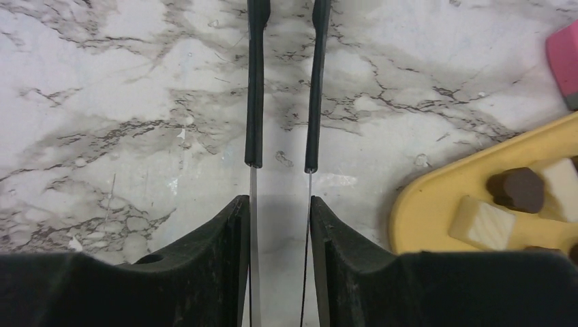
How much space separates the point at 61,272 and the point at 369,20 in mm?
201

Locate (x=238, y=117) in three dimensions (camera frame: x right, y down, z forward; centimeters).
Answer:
(-3.1, -2.8, 17.7)

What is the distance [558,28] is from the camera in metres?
0.195

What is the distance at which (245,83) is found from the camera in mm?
178

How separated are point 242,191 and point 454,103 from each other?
144 mm

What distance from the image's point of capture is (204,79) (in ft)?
0.581

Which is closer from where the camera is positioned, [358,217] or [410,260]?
[410,260]

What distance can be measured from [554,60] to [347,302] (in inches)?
9.00

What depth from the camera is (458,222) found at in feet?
0.571

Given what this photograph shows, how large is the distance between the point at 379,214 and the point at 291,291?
69 millimetres

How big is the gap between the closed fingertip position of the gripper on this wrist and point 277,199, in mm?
26

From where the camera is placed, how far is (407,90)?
18.5cm

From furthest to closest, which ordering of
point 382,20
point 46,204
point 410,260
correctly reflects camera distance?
point 382,20
point 46,204
point 410,260

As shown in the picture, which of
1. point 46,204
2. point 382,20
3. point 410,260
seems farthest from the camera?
point 382,20

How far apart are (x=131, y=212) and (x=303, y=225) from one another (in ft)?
0.327

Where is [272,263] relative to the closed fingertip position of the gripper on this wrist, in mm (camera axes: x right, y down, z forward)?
(-5, 38, 23)

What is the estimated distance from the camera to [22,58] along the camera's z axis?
171 mm

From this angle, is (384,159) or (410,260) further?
(384,159)

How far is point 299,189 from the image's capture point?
176 mm

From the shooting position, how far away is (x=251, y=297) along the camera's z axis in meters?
0.170

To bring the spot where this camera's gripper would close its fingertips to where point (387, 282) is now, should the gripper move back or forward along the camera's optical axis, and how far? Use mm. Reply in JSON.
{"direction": "back", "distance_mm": 112}

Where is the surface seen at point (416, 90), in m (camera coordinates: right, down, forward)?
(0.080, -0.047, 0.186)

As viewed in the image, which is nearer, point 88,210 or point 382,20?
point 88,210

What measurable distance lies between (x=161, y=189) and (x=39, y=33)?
117mm

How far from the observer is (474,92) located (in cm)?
18.8

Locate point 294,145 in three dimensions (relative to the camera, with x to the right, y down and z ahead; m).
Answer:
(0.002, -0.012, 0.178)

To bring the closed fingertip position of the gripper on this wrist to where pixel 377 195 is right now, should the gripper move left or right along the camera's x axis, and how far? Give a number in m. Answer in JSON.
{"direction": "right", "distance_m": 0.058}
